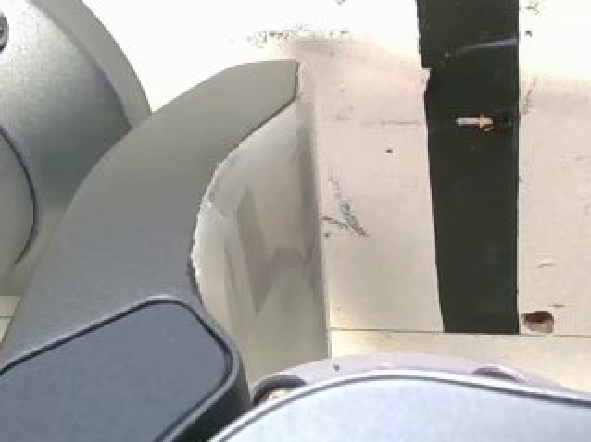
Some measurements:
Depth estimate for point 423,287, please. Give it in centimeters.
19.3cm
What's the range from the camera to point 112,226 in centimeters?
8.5cm
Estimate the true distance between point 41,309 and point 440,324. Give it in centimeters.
14.1cm
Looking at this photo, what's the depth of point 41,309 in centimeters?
7.7cm
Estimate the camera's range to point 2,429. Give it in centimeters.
6.7cm
